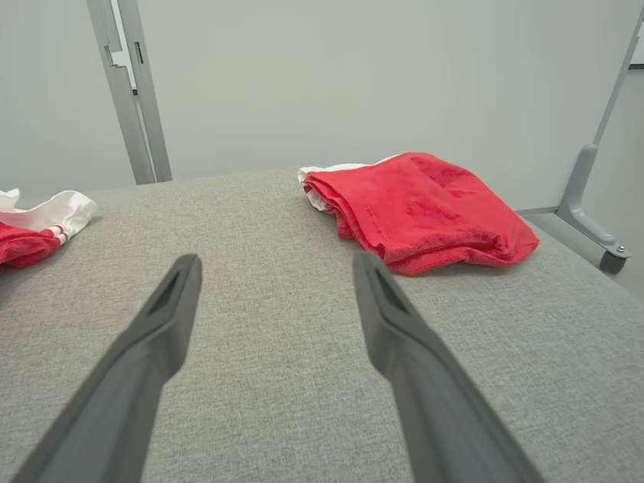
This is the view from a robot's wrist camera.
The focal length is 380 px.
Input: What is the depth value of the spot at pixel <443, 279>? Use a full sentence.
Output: The spot at pixel <443, 279> sits 30.1 centimetres from the camera.
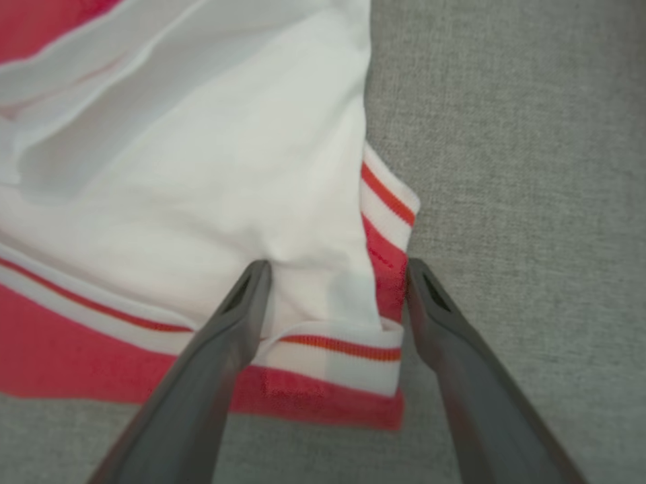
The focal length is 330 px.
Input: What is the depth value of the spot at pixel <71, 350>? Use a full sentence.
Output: The spot at pixel <71, 350> sits 9.9 centimetres from the camera.
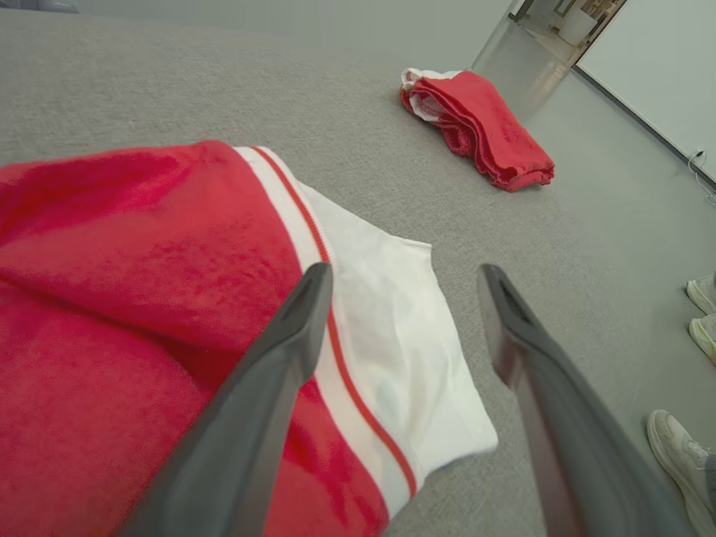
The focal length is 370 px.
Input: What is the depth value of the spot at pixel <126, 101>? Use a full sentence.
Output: The spot at pixel <126, 101> sits 20.5 centimetres from the camera.
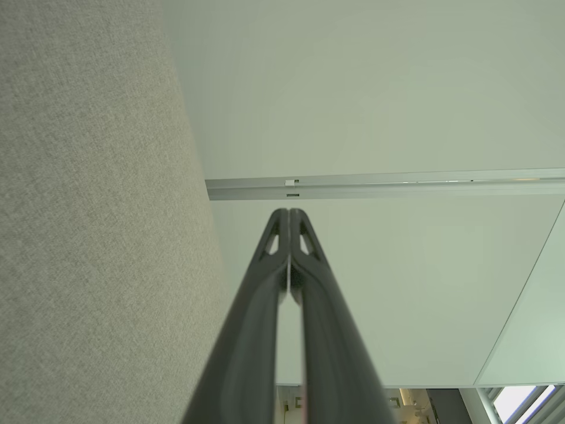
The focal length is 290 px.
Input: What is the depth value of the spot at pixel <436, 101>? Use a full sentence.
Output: The spot at pixel <436, 101> sits 62.7 centimetres from the camera.
